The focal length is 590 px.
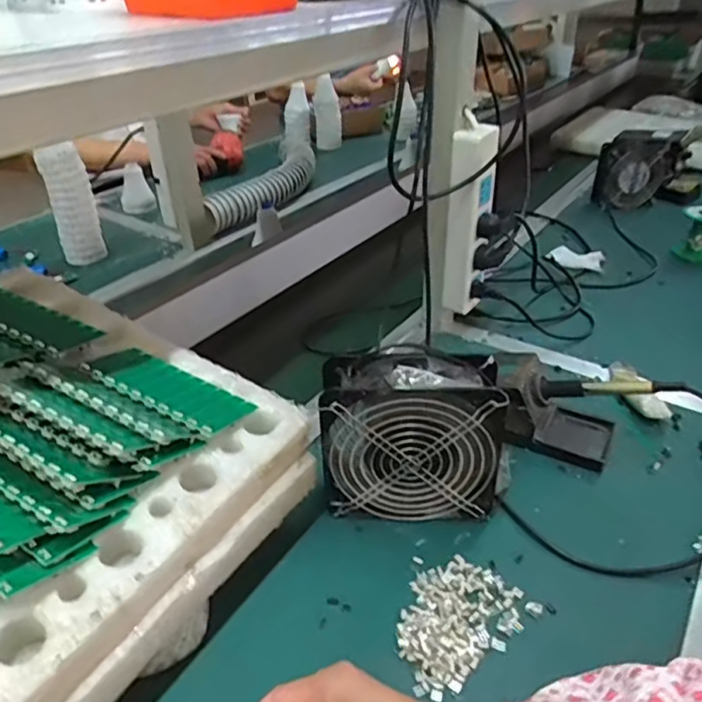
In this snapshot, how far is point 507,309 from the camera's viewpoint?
0.770m

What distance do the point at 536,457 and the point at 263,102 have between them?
174.2 cm

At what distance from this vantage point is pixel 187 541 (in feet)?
1.259

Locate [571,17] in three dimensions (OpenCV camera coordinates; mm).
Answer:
(855, -1294, 2282)

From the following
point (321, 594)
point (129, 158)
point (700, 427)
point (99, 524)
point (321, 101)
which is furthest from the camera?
point (321, 101)

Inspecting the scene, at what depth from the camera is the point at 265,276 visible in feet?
2.615

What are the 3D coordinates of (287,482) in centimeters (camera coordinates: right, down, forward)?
(-5.1, 10.4, 46.6)

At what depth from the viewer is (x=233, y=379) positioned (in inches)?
20.09

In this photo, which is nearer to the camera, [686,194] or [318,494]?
[318,494]

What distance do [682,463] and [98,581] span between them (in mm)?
539

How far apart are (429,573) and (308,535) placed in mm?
109

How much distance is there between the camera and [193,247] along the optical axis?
105.1 cm

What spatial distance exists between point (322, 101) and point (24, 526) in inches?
57.42

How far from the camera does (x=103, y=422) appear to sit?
1.343ft

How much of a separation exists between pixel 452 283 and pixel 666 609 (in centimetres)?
42.1

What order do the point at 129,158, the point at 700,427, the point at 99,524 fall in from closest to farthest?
the point at 99,524 → the point at 700,427 → the point at 129,158

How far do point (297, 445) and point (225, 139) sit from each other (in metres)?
1.188

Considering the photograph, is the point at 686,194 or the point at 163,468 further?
the point at 686,194

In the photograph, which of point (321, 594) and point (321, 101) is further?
point (321, 101)

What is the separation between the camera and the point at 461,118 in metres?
0.661

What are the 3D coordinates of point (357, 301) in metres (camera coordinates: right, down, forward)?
(0.009, -0.064, 0.763)

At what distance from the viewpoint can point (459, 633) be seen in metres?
0.443

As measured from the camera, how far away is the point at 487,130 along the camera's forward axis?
2.180 feet
